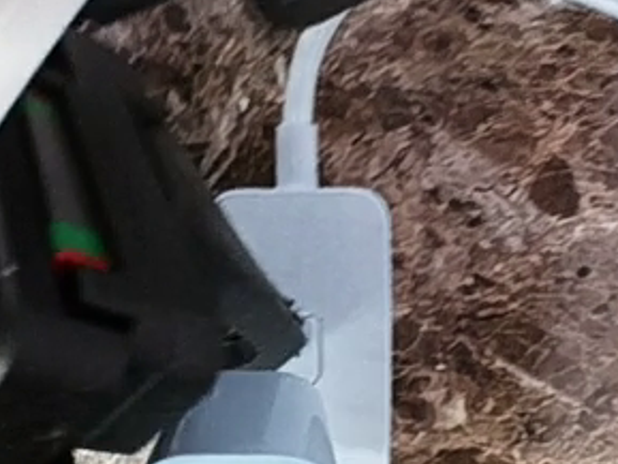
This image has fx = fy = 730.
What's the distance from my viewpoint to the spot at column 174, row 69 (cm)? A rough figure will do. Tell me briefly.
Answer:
From the lens, the spot at column 174, row 69 is about 20 cm away.
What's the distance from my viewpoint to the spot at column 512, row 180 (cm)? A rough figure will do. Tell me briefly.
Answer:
From the lens, the spot at column 512, row 180 is about 20 cm away.
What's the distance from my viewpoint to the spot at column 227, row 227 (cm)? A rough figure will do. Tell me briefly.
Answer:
From the lens, the spot at column 227, row 227 is about 12 cm away.
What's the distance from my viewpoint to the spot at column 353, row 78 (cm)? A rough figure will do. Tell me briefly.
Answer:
From the lens, the spot at column 353, row 78 is about 20 cm away.
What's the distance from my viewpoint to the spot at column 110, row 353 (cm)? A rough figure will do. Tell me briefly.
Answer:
From the lens, the spot at column 110, row 353 is about 6 cm away.
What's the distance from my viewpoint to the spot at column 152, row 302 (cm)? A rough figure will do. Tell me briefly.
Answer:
From the lens, the spot at column 152, row 302 is about 7 cm away.
